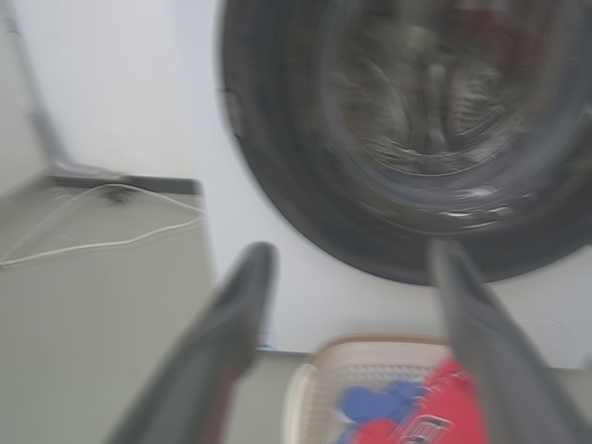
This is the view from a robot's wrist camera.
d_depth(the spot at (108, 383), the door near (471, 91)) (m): 0.252
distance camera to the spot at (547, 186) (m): 0.422
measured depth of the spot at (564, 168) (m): 0.409
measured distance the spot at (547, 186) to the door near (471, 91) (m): 0.147
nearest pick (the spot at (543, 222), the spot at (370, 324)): spot at (543, 222)
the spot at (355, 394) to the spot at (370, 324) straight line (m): 0.111
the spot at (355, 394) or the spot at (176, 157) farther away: spot at (176, 157)
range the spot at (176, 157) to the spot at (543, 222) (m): 1.036
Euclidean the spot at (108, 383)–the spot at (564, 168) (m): 0.758
